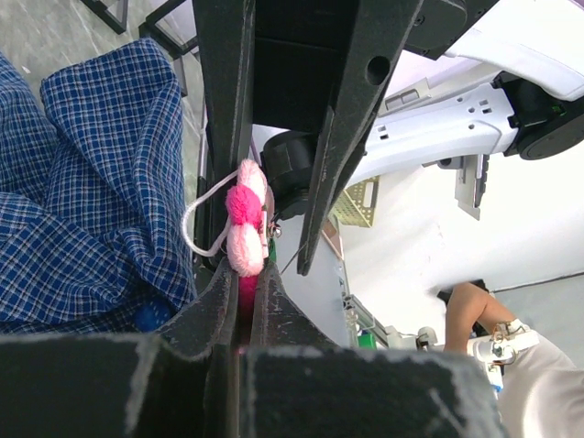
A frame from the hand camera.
<question>Given the brooch at <245, 219> and point <520, 107>, return the one closer to the camera.</question>
<answer>the brooch at <245, 219></answer>
<question>Given point <38, 377> and point <68, 222>, return the one closer to the camera.</question>
<answer>point <38, 377></answer>
<question>Given point <107, 48> and point <122, 79>, return the one closer to the camera.</question>
<answer>point <122, 79></answer>
<question>Given point <49, 254> and point <374, 301>, return the one closer to the camera.</question>
<answer>point <49, 254></answer>
<question>How far is the brooch at <245, 219> from point <520, 107> in centimeters?</question>
<answer>~38.4 centimetres</answer>
